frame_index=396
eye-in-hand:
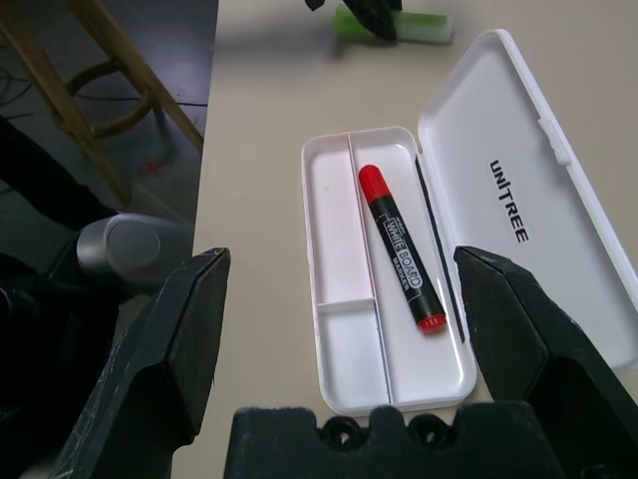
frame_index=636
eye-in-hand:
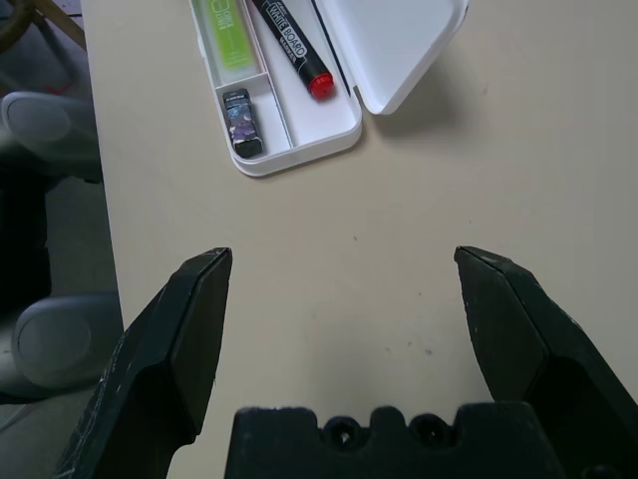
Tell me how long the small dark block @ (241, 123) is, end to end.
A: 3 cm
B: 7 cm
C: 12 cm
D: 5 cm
D
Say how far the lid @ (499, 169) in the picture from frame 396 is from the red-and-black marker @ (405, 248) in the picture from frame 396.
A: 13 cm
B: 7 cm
B
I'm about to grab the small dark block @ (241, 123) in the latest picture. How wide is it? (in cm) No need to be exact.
2 cm.
